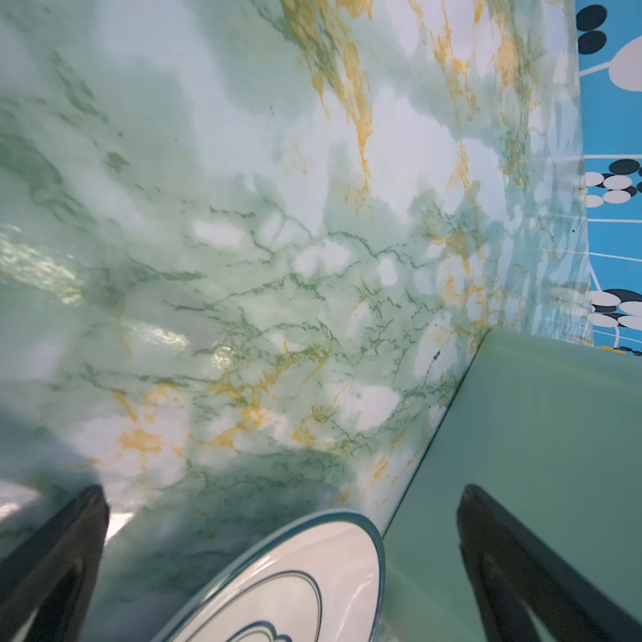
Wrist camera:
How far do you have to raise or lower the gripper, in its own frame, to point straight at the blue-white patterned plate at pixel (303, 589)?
Down: 10.0 cm.
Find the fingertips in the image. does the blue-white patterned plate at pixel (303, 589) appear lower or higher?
Lower.
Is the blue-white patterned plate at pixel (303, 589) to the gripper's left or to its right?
Right.
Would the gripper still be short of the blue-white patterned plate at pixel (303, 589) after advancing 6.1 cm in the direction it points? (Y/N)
N.
